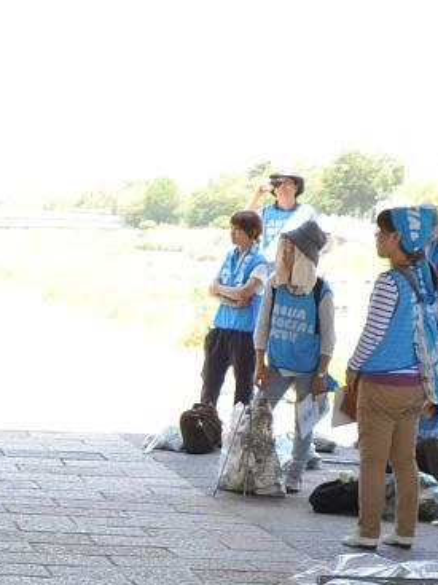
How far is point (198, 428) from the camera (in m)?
10.289
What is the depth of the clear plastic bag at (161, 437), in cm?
1039.1
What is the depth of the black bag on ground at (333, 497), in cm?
834.4
